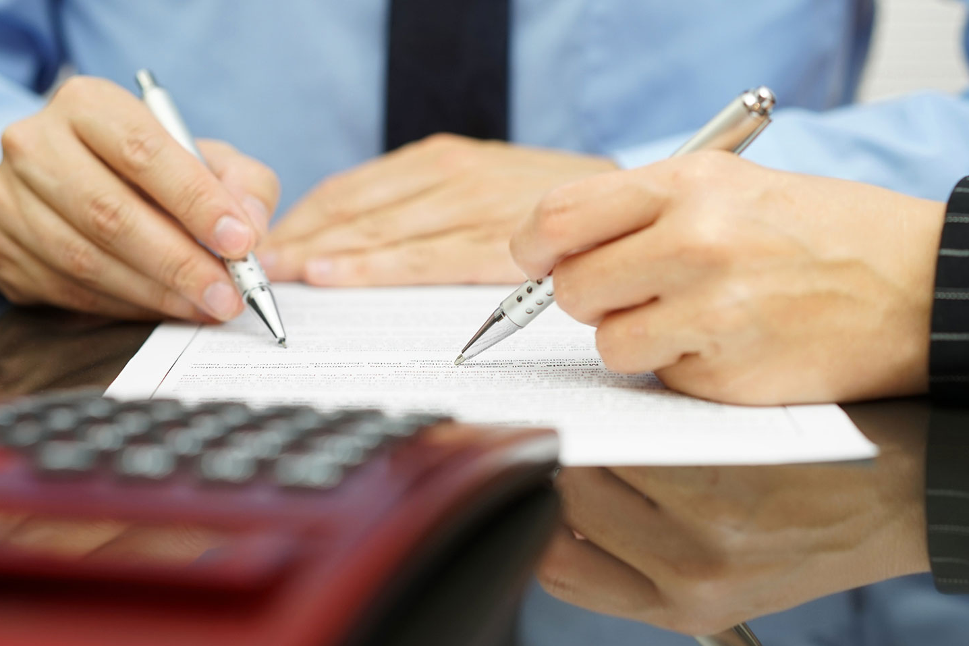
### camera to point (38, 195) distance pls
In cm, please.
It's roughly 57.6 cm from the lens.

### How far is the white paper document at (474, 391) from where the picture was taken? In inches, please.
I'd estimate 17.3 in.

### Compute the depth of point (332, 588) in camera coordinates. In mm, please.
262 mm.

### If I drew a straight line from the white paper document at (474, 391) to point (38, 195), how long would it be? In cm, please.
Roughly 24.0 cm in a straight line.

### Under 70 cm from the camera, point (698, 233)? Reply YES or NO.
YES

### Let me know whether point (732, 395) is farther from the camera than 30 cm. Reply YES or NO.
YES

